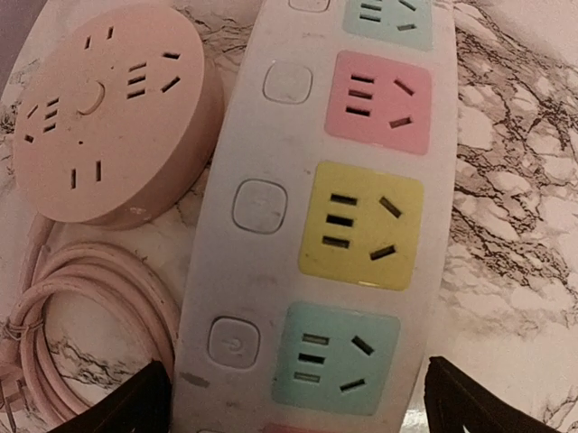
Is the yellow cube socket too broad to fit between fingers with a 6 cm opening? nope
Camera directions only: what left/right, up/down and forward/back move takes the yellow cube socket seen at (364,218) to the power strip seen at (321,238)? left 1.2 cm / down 0.6 cm / back 0.0 cm
